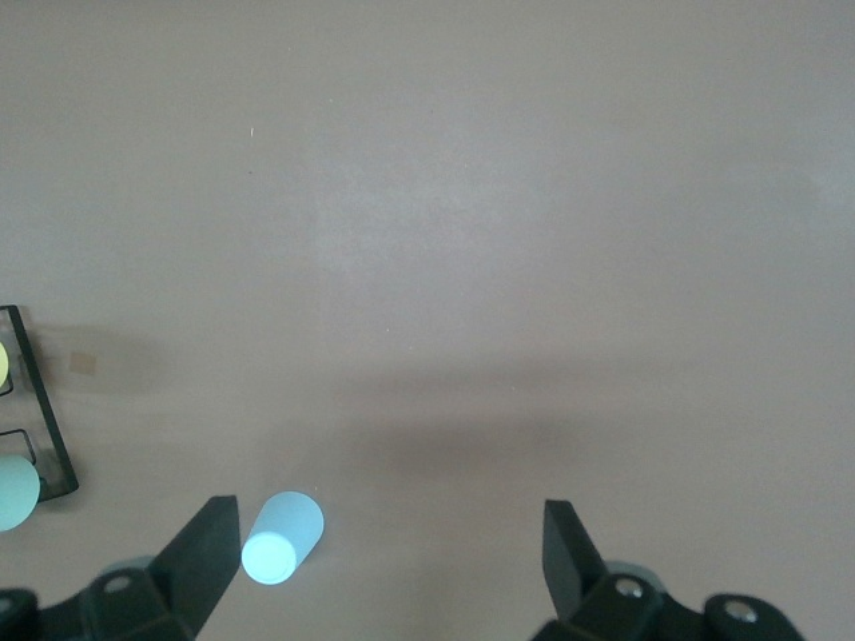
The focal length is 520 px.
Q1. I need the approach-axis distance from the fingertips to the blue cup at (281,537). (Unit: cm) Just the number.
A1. 33.9

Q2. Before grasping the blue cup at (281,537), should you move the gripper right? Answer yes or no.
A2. no

